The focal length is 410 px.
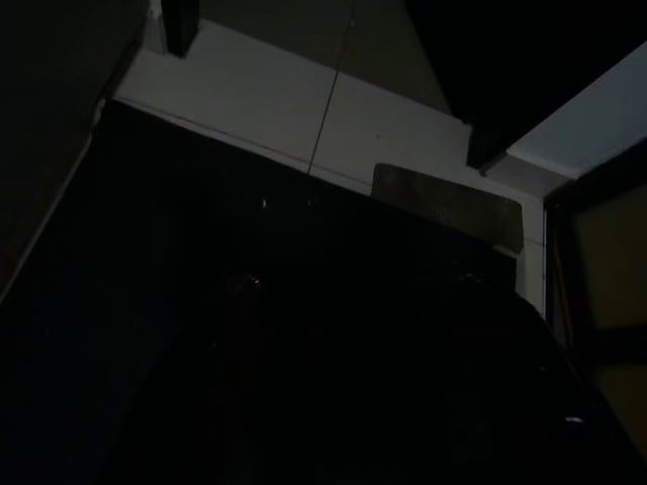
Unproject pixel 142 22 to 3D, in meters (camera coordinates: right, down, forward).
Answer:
(-0.358, -0.419, 0.785)

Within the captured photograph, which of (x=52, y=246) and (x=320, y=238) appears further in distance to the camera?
(x=320, y=238)

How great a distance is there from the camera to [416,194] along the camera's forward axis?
95.7cm

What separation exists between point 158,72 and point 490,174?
806 millimetres

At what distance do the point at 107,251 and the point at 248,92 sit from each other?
18.09 inches

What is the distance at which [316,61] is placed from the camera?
3.413ft

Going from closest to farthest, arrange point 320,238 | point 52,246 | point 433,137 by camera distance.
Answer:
point 52,246, point 320,238, point 433,137

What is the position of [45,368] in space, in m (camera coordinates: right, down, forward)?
(-0.445, 0.201, 0.644)

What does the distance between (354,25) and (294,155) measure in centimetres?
48.6

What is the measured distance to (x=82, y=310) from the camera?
68.5cm

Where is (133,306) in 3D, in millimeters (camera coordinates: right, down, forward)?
(-337, 114, 710)

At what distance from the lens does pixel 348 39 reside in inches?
43.56

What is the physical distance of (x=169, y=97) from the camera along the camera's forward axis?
0.87m

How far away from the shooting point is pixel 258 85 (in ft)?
3.10

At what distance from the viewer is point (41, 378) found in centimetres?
63.8

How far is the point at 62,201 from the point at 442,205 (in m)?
0.78

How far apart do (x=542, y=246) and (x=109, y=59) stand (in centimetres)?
101.7

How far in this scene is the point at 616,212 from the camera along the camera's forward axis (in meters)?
0.89

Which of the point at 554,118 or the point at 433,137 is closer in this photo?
the point at 554,118

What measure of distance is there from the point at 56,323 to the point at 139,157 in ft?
1.10

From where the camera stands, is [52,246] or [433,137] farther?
[433,137]

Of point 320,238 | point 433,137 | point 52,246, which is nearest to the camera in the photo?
point 52,246

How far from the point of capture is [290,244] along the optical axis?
2.729ft
